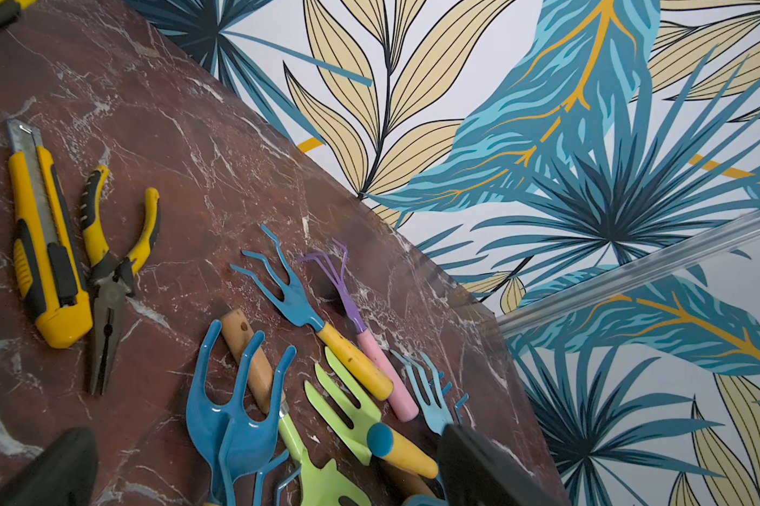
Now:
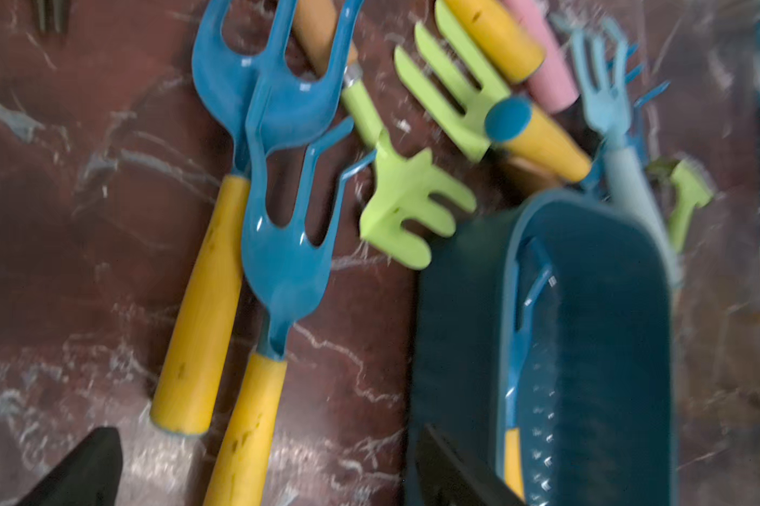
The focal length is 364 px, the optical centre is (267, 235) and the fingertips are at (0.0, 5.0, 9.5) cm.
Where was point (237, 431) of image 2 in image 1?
out of view
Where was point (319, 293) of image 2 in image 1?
out of view
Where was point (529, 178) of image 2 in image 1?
[402, 475]
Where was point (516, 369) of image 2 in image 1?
out of view
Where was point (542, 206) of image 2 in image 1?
out of view
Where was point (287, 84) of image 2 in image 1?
[245, 424]
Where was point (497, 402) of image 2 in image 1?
out of view
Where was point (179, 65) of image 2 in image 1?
[171, 408]
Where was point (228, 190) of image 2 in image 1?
out of view
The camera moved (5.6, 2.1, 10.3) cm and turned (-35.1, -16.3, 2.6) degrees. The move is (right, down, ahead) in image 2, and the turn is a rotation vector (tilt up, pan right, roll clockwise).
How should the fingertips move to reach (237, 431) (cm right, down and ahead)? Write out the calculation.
Same point in image 1: out of view, so can't triangulate
Estimated depth ≈ 15.6 cm
Right of the camera ≈ -1.3 cm
Down from the camera ≈ 7.9 cm
From the fingertips = (right, down, depth) − fingertips = (-1.3, 7.9, 15.6) − (0.0, 5.0, 9.5) = (-1.3, 2.9, 6.1) cm
Between the fingers? no
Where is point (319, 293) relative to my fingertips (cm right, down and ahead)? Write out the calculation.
Same point in image 1: out of view, so can't triangulate
Estimated depth ≈ 18.7 cm
Right of the camera ≈ 2.7 cm
Down from the camera ≈ 2.8 cm
From the fingertips = (right, down, depth) − fingertips = (2.7, 2.8, 18.7) − (0.0, 5.0, 9.5) = (2.7, -2.2, 9.2) cm
Between the fingers? no
